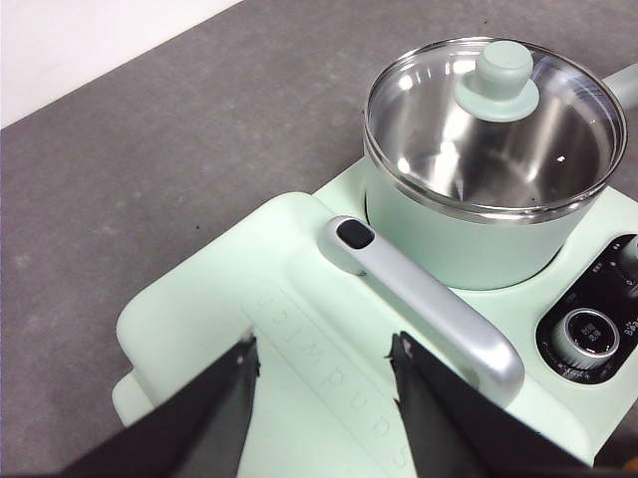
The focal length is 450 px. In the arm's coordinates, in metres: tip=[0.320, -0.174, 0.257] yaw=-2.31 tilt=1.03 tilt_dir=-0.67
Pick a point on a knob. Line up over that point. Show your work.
Knob: pixel (585, 339)
Going straight down, the gripper lands at: (364, 466)
Gap right in the image: about 0.138 m
Gap up in the image: about 0.071 m
Image right, in the arm's axes = (cos(yaw), sin(yaw)) = (cos(-2.31), sin(-2.31)) = (-0.674, -0.739)
Image up, in the arm's axes = (-sin(yaw), cos(yaw)) = (0.739, -0.674)
Move = gap right * image right + gap up * image up = 0.138 * (-0.674, -0.739) + 0.071 * (0.739, -0.674) = (-0.041, -0.150) m
Target = tip + move = (0.320, -0.174) + (-0.041, -0.150) = (0.279, -0.324) m
Length of the move = sqrt((-0.041)^2 + (-0.150)^2) = 0.156 m
Already lined up (within 0.02 m)? 0.156 >= 0.02, so no
